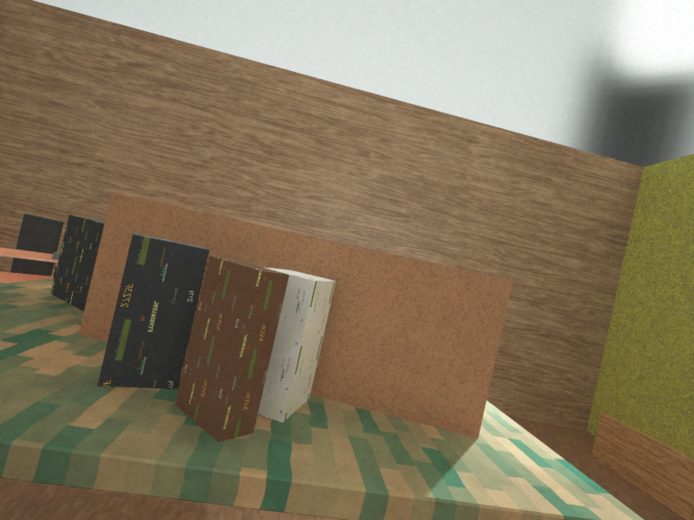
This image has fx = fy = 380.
Along the viewing direction, how far away is the box at 231,347? The camera is 36.8 centimeters from the box at 231,347.
Along the viewing direction, how far away is the surface at 93,484? The camera is 30.3 centimeters from the surface at 93,484.
Along the viewing direction, how far away is the surface at 282,292? The camera is 38.9 centimeters from the surface at 282,292.
Along the viewing direction, how far away is the surface at 460,347? The camera is 52.0 centimeters from the surface at 460,347.
